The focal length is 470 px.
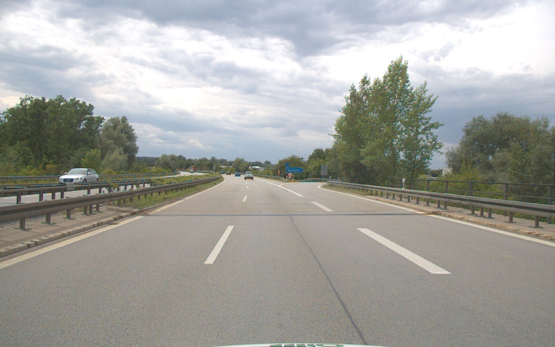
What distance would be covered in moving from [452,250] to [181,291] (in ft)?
18.8

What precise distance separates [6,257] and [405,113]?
35890 millimetres

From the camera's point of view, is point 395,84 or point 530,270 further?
point 395,84

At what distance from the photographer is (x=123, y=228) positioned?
43.9 feet

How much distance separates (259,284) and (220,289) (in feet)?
2.04

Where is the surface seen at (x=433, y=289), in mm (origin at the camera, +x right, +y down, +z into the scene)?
(2053, 1528, 6334)

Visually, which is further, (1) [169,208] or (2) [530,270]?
(1) [169,208]

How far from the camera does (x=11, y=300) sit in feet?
19.3

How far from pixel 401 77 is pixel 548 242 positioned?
29.5 meters

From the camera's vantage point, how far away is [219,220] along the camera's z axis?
15852mm

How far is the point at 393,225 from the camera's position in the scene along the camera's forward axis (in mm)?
14029

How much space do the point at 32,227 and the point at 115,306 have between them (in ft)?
24.9

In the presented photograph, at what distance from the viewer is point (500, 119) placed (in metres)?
68.5

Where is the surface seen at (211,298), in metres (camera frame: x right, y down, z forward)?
(-0.90, 1.55, 5.94)

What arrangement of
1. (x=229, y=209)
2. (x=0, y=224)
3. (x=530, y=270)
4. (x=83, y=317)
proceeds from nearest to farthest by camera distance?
1. (x=83, y=317)
2. (x=530, y=270)
3. (x=0, y=224)
4. (x=229, y=209)

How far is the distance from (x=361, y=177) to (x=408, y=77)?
12.1 metres

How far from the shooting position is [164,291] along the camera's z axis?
618 cm

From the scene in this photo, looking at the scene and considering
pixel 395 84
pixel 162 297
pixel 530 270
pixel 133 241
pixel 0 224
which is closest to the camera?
pixel 162 297

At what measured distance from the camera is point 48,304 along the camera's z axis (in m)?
5.64

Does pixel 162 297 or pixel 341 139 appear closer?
pixel 162 297

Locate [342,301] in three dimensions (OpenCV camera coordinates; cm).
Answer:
(73, 151, 566)

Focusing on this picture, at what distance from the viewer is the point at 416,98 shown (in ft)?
135

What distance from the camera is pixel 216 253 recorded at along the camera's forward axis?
30.3 feet
